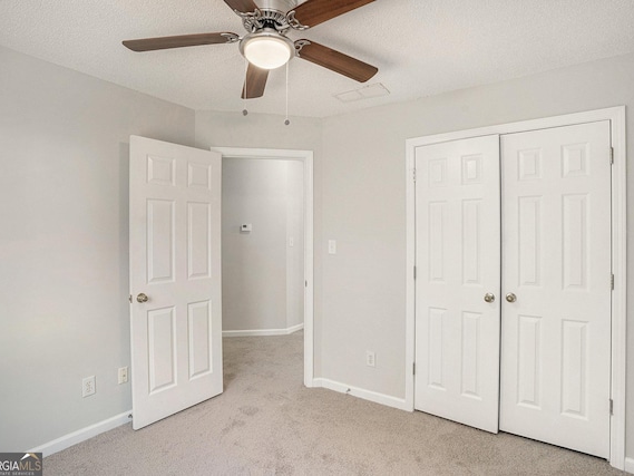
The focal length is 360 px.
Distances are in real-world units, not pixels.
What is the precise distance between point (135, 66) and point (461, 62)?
1976 millimetres

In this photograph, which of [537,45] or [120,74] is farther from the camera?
[120,74]

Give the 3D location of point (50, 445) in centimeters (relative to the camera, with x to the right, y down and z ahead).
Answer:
(-159, 124, 224)

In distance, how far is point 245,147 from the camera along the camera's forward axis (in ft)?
10.1

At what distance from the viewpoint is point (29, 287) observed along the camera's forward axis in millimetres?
2158

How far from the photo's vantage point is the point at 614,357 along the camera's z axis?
2.03 meters

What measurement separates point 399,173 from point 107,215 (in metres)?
2.10

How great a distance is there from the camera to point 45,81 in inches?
87.4

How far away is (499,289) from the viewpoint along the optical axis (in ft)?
7.84

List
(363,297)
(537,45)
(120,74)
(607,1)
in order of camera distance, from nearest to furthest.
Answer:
(607,1)
(537,45)
(120,74)
(363,297)

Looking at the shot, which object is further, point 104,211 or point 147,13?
point 104,211

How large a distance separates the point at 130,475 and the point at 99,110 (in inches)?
87.6

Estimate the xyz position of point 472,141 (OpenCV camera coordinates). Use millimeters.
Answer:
(1065, -660, 2450)

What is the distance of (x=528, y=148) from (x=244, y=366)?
10.2 feet

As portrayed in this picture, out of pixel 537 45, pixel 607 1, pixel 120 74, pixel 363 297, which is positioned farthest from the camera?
pixel 363 297

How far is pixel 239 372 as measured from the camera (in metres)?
3.49

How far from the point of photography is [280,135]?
3.11 metres

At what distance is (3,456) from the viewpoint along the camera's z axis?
2060mm

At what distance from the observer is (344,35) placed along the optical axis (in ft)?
6.01

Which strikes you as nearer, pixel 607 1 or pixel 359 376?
pixel 607 1

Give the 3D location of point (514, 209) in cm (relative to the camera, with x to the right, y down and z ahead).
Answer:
(129, -19, 233)

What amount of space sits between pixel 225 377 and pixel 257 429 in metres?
1.01

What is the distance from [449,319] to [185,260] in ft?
6.52
